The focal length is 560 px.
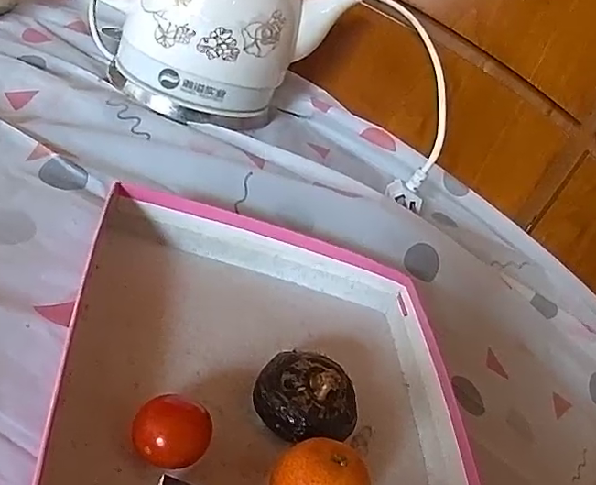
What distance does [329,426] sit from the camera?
23.0 cm

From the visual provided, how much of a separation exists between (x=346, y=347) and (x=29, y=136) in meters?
0.240

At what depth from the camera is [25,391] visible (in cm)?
19.5

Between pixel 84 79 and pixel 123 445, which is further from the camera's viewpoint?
pixel 84 79

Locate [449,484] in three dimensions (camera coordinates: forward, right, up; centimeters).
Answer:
(24.7, 7.8, -10.9)

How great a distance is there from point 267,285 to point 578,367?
32.1 cm

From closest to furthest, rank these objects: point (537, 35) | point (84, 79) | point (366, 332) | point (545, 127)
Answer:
point (366, 332), point (84, 79), point (537, 35), point (545, 127)

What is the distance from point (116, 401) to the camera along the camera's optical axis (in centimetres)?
21.0

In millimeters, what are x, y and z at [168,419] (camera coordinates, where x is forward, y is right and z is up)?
(189, -45, -63)

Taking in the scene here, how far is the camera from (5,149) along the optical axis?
31.5 cm

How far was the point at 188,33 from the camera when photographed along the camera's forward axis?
42.3 cm

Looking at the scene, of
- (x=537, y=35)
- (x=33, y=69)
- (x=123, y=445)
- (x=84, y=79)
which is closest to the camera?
(x=123, y=445)

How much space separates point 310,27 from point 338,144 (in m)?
0.129

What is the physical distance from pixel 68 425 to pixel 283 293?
0.156m

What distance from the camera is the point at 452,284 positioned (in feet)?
1.414

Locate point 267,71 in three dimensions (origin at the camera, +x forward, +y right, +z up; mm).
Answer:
(470, -19, 146)

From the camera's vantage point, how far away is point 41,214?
11.34 inches

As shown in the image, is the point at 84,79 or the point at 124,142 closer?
the point at 124,142

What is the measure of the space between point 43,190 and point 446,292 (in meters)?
0.294

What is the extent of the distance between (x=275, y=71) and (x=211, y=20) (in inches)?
3.00

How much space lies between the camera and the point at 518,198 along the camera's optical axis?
579 millimetres

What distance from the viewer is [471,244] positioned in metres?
0.529

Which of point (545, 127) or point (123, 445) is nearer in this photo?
point (123, 445)
